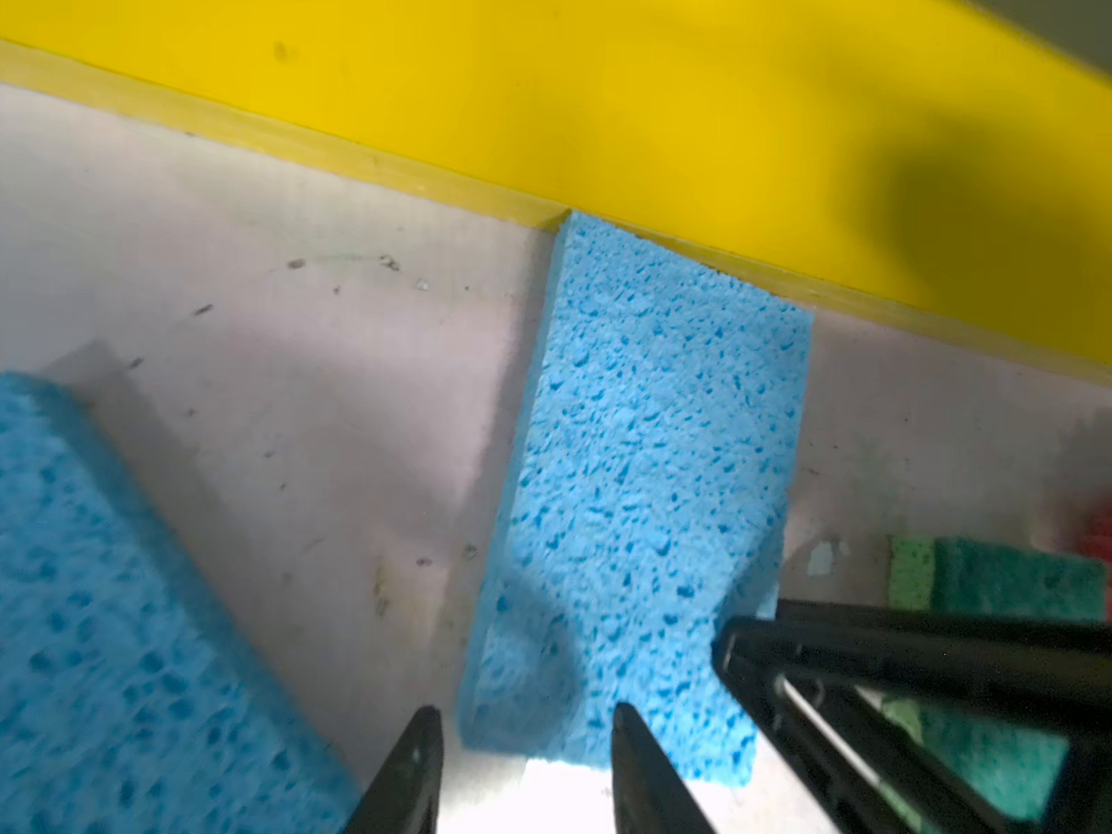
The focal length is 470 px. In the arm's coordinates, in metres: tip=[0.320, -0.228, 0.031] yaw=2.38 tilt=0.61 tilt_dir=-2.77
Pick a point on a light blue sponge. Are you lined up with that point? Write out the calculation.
Light blue sponge: at (16, 614)
Going straight down, the gripper lands at: (517, 727)
Gap right in the image ≈ -0.087 m
Gap up in the image ≈ 0.025 m
Image right, in the arm's axes = (cos(yaw), sin(yaw)) = (cos(2.38), sin(2.38)) = (-0.724, 0.690)
Image up, in the arm's axes = (-sin(yaw), cos(yaw)) = (-0.690, -0.724)
Move = gap right * image right + gap up * image up = -0.087 * (-0.724, 0.690) + 0.025 * (-0.690, -0.724) = (0.046, -0.078) m
Goal = tip + move = (0.320, -0.228) + (0.046, -0.078) = (0.366, -0.306) m
Length of the move = sqrt(0.046^2 + (-0.078)^2) = 0.091 m
Lined up (within 0.02 m)? 0.091 >= 0.02, so no
